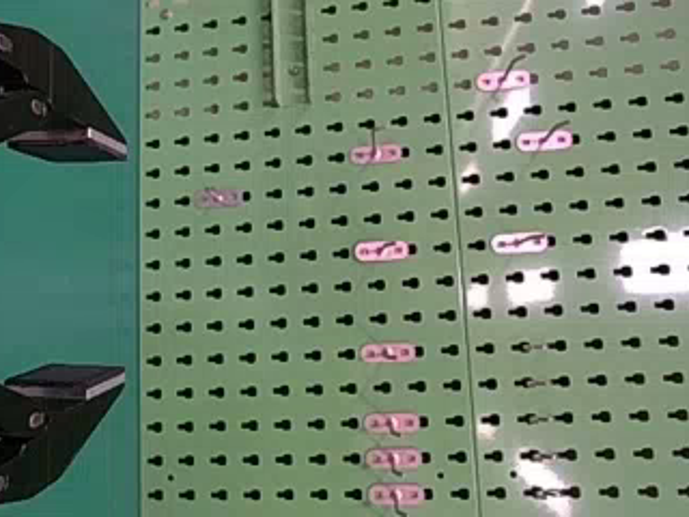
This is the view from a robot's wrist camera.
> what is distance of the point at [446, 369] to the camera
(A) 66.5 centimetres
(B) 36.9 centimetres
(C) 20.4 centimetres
A
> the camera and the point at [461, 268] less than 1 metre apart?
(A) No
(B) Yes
B
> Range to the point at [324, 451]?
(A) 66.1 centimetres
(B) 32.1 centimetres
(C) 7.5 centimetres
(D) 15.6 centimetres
A
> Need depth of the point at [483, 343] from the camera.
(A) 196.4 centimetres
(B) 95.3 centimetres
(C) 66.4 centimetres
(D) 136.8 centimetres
C
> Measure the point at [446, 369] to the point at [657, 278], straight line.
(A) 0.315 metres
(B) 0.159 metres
A
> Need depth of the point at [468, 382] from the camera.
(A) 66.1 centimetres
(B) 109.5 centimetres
A
